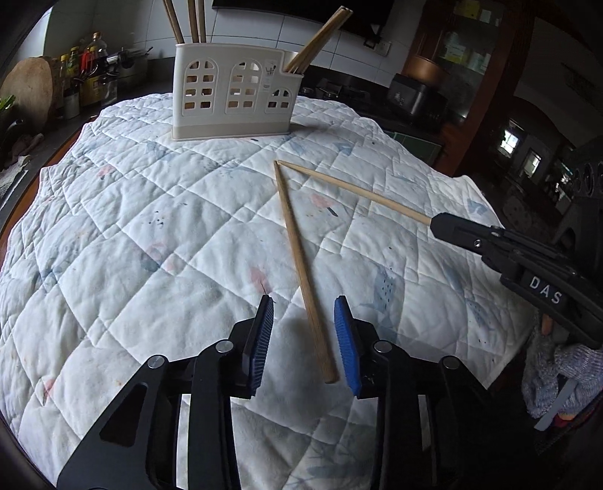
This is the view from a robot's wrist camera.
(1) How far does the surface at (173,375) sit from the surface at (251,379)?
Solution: Approximately 1.2 inches.
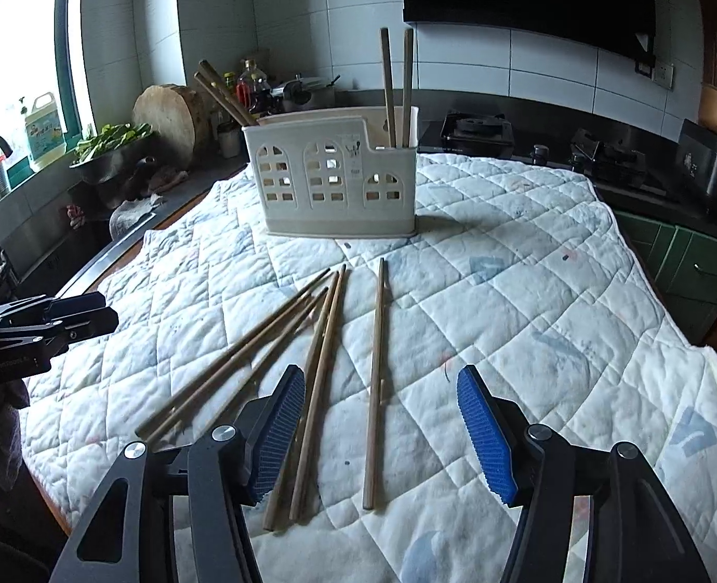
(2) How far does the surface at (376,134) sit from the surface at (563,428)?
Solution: Approximately 13.3 inches.
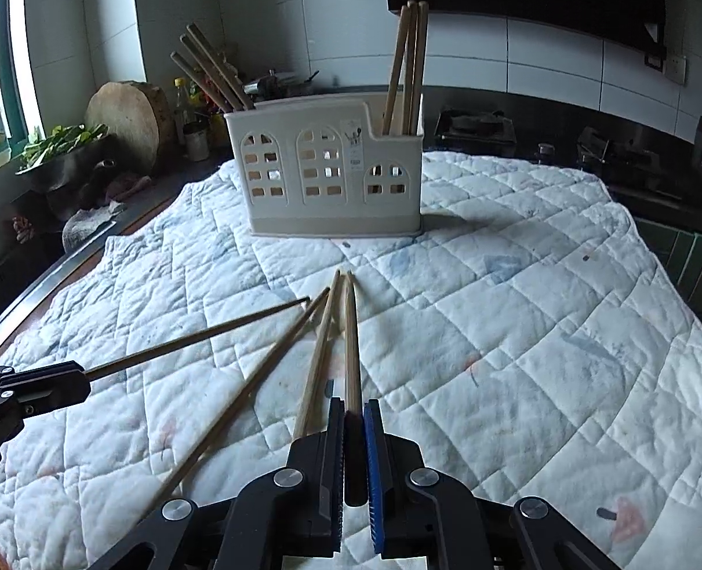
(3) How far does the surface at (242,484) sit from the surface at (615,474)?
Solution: Approximately 8.2 inches.
